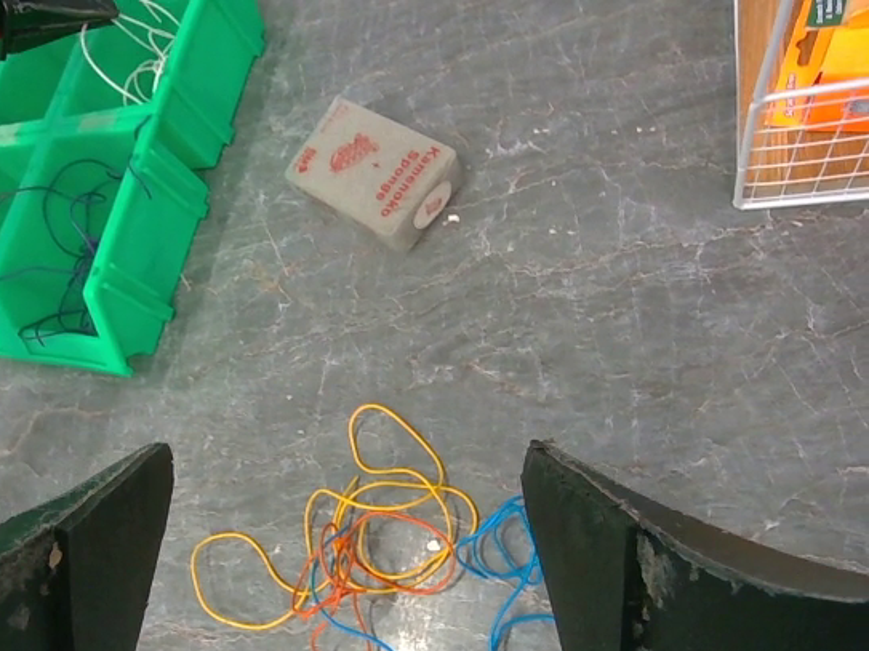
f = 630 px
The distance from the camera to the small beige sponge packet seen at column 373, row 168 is 40.3 cm.
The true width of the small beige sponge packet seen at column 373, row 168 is 7.0 cm.
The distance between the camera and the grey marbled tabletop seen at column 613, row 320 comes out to 33.3 cm.
